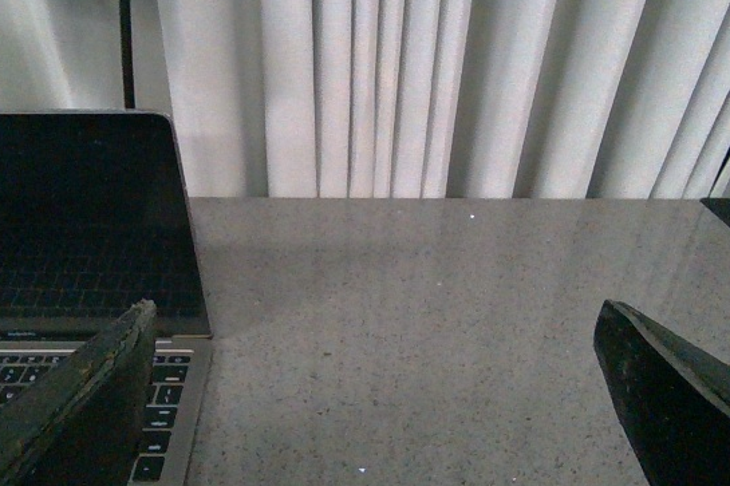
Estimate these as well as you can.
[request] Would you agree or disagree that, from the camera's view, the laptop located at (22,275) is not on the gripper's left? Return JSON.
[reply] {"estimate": "disagree"}
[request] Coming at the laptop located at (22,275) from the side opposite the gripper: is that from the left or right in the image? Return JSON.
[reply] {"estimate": "left"}
